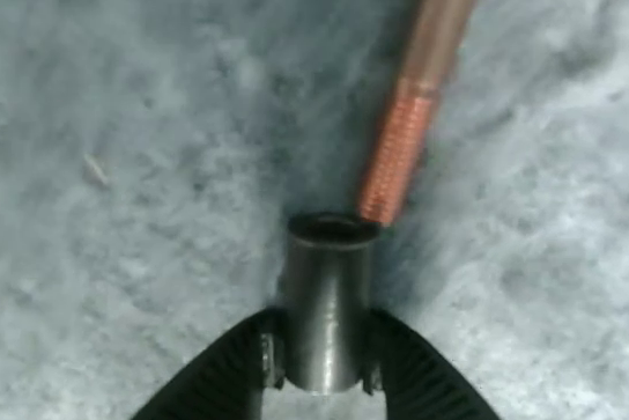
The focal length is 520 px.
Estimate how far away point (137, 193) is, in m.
0.10
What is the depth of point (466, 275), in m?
0.11
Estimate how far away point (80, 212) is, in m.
0.11
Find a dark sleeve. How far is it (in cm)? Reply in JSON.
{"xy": [326, 290], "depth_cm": 9.6}
